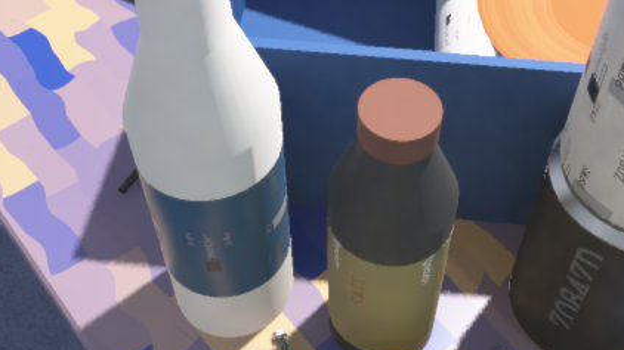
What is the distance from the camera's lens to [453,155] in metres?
0.389

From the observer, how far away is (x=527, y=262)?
359 mm

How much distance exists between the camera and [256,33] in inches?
20.59

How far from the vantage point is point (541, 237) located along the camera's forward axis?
0.336 meters

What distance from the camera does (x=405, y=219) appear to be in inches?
11.43

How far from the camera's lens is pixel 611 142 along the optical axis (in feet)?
0.880
